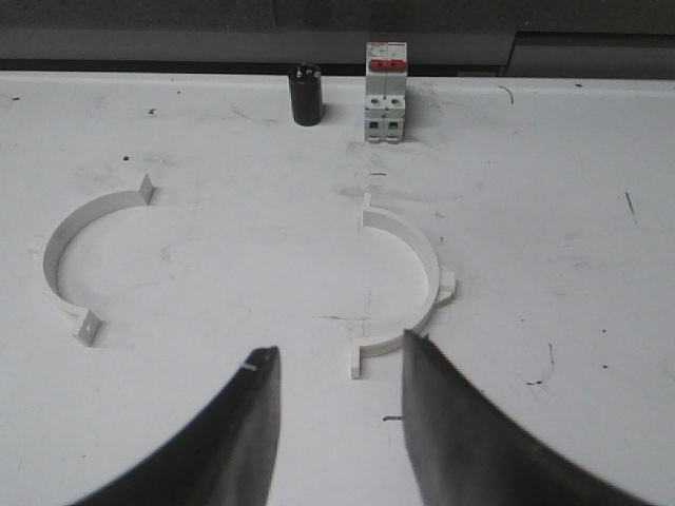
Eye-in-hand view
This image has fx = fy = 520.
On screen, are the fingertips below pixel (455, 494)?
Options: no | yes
no

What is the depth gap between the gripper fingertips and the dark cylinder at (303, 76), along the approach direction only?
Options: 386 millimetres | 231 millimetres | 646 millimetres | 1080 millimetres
386 millimetres

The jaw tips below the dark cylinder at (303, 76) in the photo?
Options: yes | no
yes

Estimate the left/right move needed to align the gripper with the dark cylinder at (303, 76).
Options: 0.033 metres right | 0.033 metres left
0.033 metres left

